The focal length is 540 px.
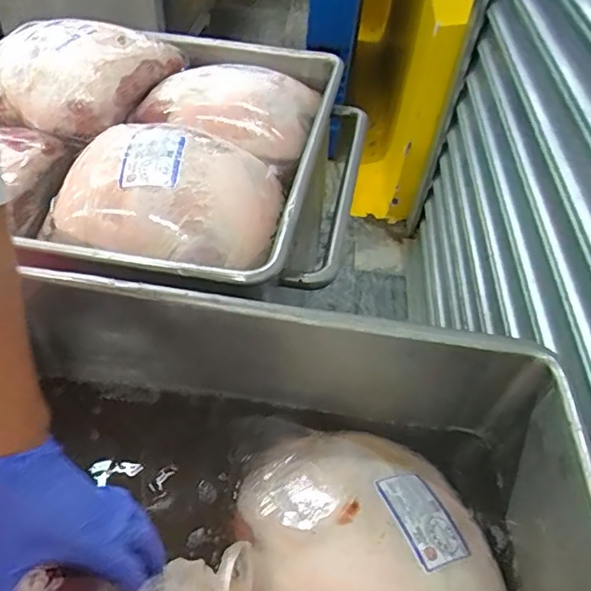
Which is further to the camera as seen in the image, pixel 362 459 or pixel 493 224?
pixel 493 224

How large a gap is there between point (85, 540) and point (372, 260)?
4.561 ft

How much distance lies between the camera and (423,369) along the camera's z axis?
650mm

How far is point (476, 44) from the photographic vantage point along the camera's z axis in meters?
1.34

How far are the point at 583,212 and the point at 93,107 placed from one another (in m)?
0.75

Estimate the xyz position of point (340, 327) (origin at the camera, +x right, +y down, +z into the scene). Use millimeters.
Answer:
(52, 37, 615)

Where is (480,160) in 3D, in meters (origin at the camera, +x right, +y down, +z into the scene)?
(0.399, -0.291, 1.162)

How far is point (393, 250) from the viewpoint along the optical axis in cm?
171.7

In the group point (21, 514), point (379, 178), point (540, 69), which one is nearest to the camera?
point (21, 514)

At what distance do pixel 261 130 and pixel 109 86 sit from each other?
266 millimetres

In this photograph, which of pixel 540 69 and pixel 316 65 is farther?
pixel 316 65

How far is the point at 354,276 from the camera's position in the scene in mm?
1666

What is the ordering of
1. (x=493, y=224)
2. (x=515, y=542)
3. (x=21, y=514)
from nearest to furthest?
(x=21, y=514), (x=515, y=542), (x=493, y=224)

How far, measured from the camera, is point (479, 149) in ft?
3.90

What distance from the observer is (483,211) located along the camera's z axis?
108.7 centimetres

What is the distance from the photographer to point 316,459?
65.3cm

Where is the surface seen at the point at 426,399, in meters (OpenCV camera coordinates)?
(0.168, 0.133, 0.691)

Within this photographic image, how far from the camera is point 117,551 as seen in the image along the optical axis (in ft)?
1.35

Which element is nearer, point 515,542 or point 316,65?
point 515,542

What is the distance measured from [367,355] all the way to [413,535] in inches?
7.94

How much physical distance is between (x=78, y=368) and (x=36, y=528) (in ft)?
1.18

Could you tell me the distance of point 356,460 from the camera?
650 mm

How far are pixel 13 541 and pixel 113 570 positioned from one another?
0.07 metres
